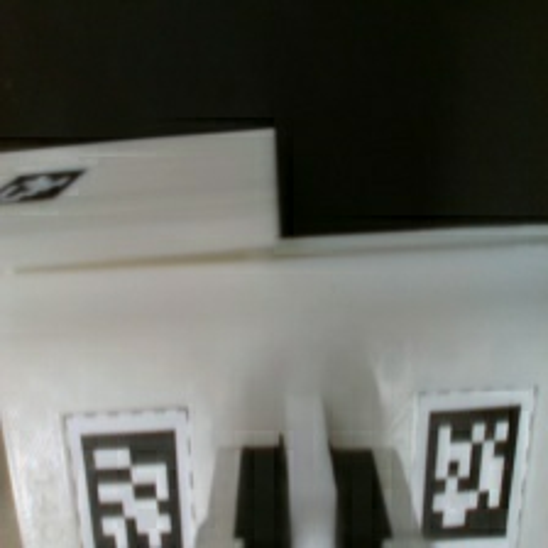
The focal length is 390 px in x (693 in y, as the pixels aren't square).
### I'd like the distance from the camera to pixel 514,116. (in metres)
The depth is 0.126 metres.

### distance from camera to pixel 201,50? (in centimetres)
Close to 12.2 centimetres.

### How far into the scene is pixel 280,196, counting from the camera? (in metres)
0.131 metres from the camera.

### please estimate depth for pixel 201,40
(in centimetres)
12.1 centimetres.

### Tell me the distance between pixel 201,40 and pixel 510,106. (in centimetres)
Looks like 9.9 centimetres.

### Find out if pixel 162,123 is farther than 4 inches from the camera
Yes

